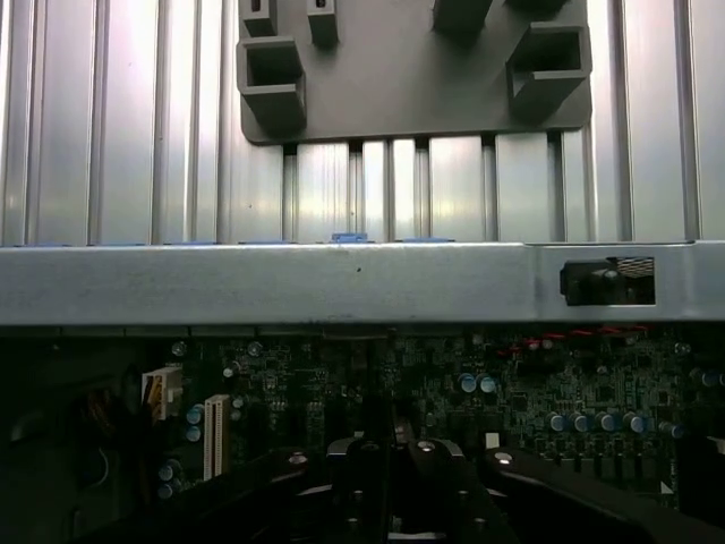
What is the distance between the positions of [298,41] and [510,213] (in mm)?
165

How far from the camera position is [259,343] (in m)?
0.241

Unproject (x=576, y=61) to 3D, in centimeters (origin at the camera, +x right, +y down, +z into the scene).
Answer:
(11.1, -11.1, 22.7)

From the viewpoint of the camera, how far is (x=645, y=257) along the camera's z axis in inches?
3.66

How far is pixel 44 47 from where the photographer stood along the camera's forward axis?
0.279m

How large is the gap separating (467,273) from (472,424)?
16.6 cm

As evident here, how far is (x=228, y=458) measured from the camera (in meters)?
0.232

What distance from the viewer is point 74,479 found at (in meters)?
0.182

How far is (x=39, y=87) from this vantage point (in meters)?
0.277

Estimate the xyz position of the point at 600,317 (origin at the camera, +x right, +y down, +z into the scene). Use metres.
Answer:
(0.050, 0.008, 0.093)

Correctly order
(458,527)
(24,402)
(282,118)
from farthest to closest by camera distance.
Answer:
(282,118)
(24,402)
(458,527)

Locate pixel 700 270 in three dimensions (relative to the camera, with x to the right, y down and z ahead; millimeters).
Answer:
(71, -2, 92)

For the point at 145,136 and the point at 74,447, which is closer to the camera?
the point at 74,447

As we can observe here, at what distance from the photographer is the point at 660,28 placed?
0.269 metres

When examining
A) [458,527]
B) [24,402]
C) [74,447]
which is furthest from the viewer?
[74,447]

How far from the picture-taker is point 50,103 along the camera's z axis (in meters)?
0.276

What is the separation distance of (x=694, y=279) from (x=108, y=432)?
199 mm

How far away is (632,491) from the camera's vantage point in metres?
0.230

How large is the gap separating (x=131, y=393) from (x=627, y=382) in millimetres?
258

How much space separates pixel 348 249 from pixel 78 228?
0.801 ft

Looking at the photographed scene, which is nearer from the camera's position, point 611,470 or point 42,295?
point 42,295

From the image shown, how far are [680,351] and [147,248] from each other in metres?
0.262

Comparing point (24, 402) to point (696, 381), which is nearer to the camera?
point (24, 402)
